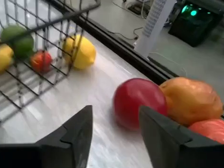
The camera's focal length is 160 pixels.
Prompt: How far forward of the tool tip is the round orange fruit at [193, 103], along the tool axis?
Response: 8.6 centimetres

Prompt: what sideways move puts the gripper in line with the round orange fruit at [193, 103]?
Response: right 11.1 centimetres

